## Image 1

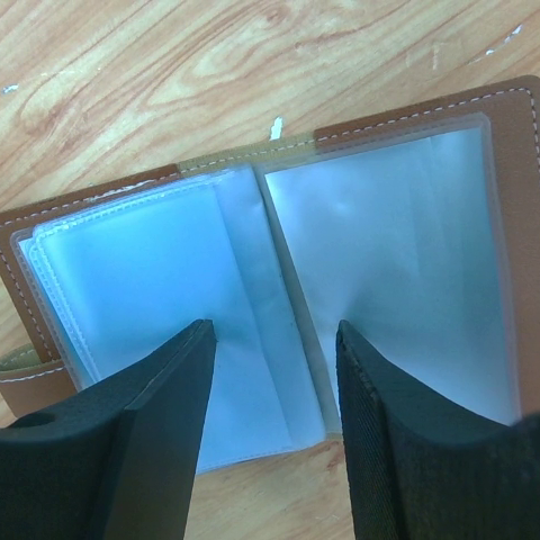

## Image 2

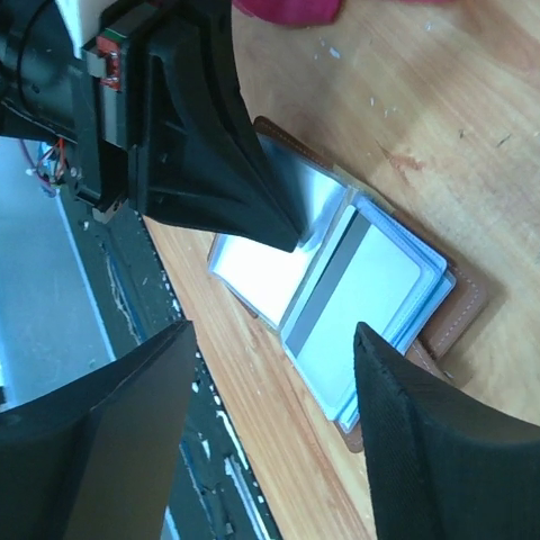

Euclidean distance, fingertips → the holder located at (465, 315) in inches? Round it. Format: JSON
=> {"value_in": 4}
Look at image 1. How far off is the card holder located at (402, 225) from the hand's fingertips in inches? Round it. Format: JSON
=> {"value_in": 2}
